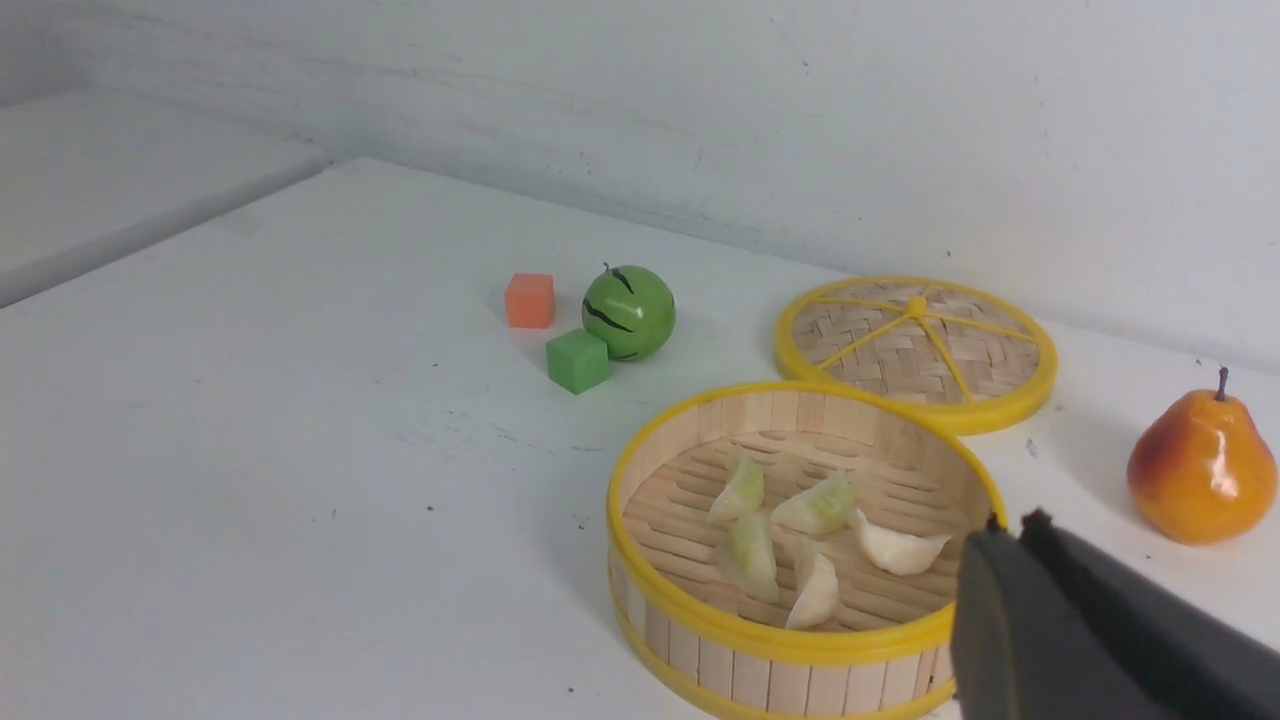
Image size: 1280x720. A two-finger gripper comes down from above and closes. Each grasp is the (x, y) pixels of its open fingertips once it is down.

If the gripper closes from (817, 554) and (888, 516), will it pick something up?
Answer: Yes

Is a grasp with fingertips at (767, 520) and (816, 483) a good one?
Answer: No

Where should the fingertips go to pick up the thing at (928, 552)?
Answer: [[831, 553], [878, 511]]

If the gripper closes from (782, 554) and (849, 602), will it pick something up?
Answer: No

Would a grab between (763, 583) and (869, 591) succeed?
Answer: Yes

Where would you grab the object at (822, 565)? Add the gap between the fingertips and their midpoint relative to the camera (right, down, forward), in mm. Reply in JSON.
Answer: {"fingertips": [[776, 573], [854, 581]], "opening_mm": 42, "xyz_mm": [85, 110, 496]}

